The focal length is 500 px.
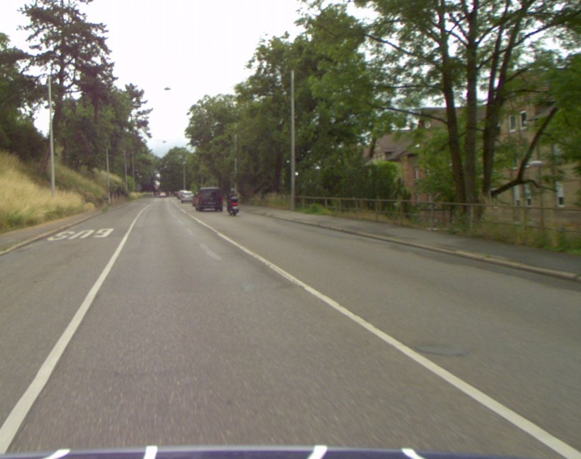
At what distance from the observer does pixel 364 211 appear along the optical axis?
22982mm

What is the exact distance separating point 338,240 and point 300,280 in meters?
6.97

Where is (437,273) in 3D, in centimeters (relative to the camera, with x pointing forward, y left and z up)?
(1026, -248, -76)

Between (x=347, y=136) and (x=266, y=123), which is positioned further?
(x=266, y=123)

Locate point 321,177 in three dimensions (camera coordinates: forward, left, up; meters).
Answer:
(31.37, -1.50, 3.14)

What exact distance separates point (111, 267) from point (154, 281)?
221 cm

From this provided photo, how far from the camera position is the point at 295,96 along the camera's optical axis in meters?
36.8

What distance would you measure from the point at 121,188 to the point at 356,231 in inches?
2278

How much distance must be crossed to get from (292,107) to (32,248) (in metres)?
26.8

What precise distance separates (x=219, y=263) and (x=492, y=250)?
20.9ft

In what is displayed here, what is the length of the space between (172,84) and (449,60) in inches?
746

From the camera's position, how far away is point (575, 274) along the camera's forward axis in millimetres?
10177

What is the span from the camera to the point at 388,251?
43.4 feet

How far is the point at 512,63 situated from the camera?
82.3ft

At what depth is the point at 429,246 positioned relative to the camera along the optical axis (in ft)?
45.3

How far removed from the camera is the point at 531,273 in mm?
10650

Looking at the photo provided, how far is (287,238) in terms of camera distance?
15950mm

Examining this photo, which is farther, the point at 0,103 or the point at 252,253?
the point at 0,103

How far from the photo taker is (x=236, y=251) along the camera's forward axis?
39.8ft

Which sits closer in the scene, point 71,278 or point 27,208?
point 71,278

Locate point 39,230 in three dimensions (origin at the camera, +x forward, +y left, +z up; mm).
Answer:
(20202, 11032, -111)

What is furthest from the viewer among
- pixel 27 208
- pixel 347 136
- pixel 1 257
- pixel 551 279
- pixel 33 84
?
pixel 33 84

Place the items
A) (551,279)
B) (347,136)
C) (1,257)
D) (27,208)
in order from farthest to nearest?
(347,136) > (27,208) > (1,257) > (551,279)
